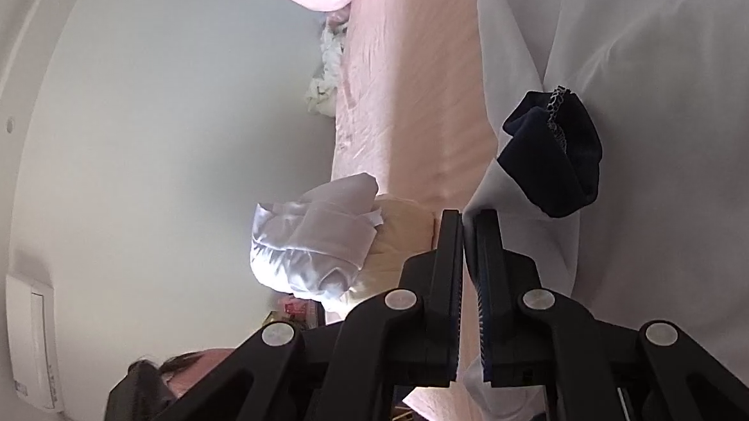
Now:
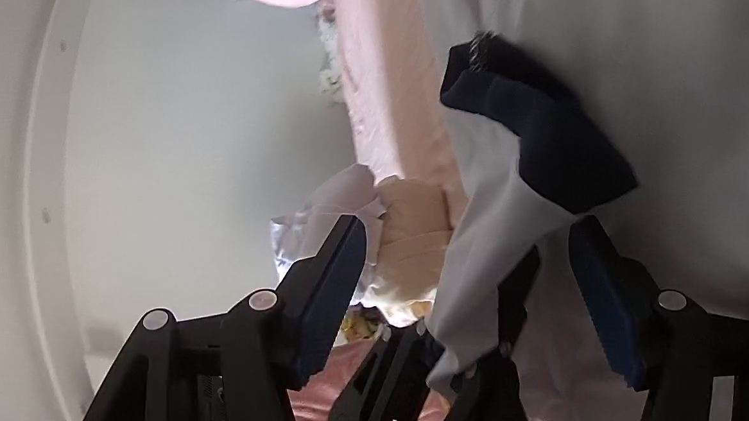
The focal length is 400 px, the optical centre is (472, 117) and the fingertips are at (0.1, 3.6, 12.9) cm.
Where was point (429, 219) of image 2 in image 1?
[417, 241]
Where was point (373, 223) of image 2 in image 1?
[370, 230]
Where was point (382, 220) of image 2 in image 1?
[377, 230]
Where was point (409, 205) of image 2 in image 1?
[403, 224]
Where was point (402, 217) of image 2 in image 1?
[394, 233]
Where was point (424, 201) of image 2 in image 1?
[418, 223]
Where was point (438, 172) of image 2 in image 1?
[433, 201]
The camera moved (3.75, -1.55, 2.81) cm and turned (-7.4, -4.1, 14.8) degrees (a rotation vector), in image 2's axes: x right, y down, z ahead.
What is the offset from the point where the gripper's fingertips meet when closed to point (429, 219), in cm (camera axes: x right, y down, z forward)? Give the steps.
In image 1: (417, 241)
Lens distortion: small
Without the rotation = (417, 241) rotated by (7.4, 4.1, -14.8) degrees = (473, 192)
Disparity in x = 473 - 429 = 44 px
Pixels from centre = 473 - 472 = 1 px
Depth = (focal length × move right - pixels from centre × move ahead) / disparity = (400 × 3.75 - 1 × 2.81) / 44 = (1500 - 2.81) / 44 = 1497.19 / 44 = 34.0 cm
Right of the camera ≈ -3.8 cm
Down from the camera ≈ 9.0 cm
Offset = (right, down, depth) - fingertips = (-3.8, 9.0, 34.0) - (0.1, 3.6, 12.9) = (-3.9, 5.4, 21.1) cm
Between the fingers? no
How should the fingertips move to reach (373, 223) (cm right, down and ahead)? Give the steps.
In image 1: (370, 230)
Lens distortion: small
Without the rotation = (370, 230) rotated by (7.4, 4.1, -14.8) degrees = (427, 193)
Disparity in x = 427 - 373 = 54 px
Pixels from centre = 427 - 472 = -45 px
Depth = (focal length × move right - pixels from centre × move ahead) / disparity = (400 × 3.75 - (-45) × 2.81) / 54 = (1500 - (-126.45)) / 54 = 1626.45 / 54 = 30.1 cm
Right of the camera ≈ -7.8 cm
Down from the camera ≈ 8.4 cm
Offset = (right, down, depth) - fingertips = (-7.8, 8.4, 30.1) - (0.1, 3.6, 12.9) = (-7.9, 4.8, 17.2) cm
Between the fingers? no
